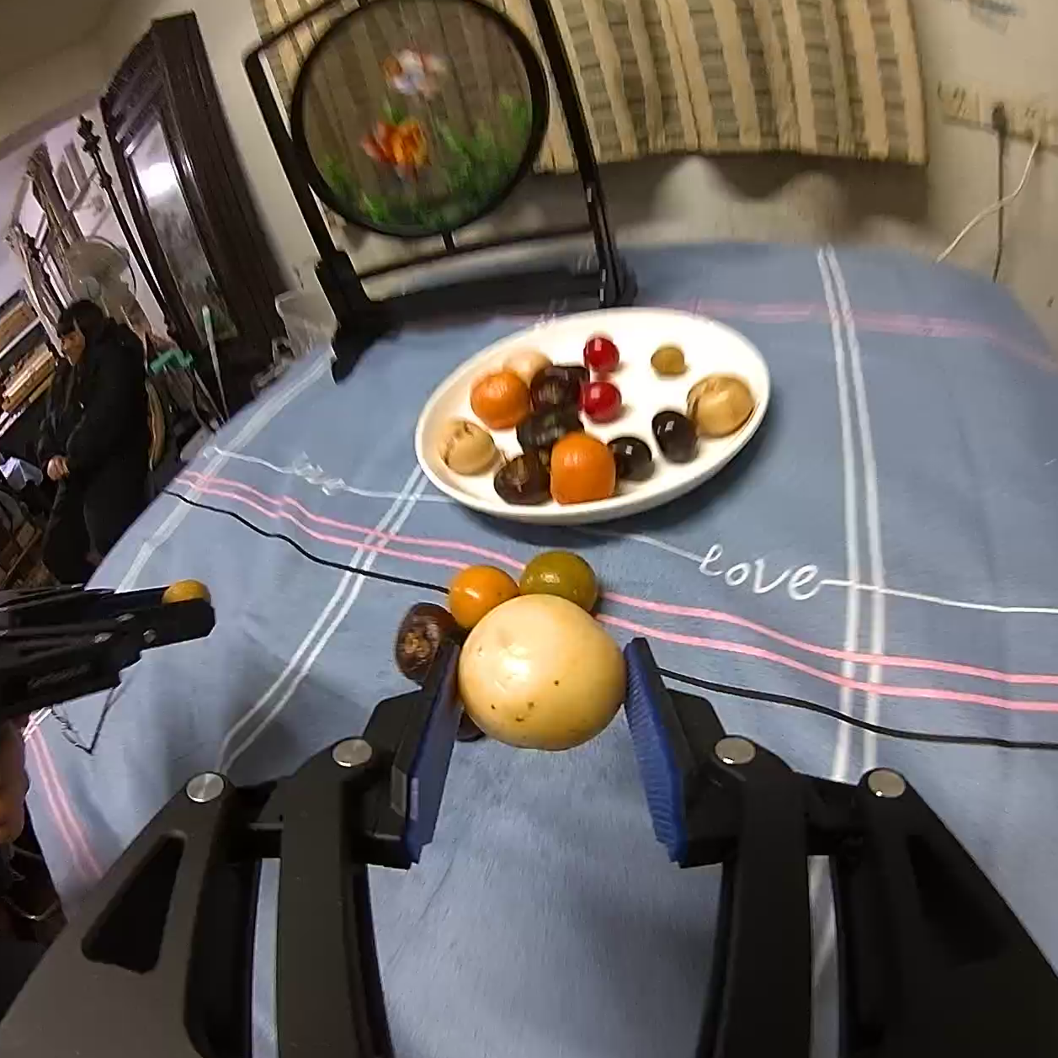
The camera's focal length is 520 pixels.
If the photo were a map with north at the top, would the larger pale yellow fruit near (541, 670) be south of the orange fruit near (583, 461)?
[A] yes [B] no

[A]

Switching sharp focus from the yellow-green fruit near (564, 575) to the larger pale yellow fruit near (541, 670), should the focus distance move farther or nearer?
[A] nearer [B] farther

[A]

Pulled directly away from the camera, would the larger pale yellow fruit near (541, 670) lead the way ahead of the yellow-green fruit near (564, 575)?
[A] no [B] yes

[A]

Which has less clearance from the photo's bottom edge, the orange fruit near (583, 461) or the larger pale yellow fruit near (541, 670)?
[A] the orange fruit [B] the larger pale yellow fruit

[B]

